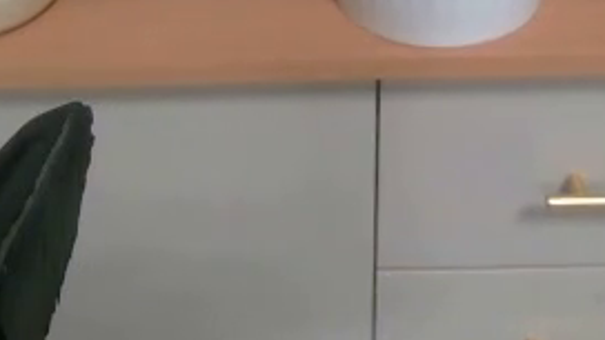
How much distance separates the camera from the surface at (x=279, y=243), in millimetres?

603

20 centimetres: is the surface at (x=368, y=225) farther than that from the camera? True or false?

true

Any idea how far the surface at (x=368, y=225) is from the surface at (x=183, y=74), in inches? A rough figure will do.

8

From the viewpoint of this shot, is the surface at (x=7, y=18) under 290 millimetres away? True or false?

false

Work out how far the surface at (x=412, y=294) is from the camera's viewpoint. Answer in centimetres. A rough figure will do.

65

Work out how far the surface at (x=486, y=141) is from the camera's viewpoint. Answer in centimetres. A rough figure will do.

52

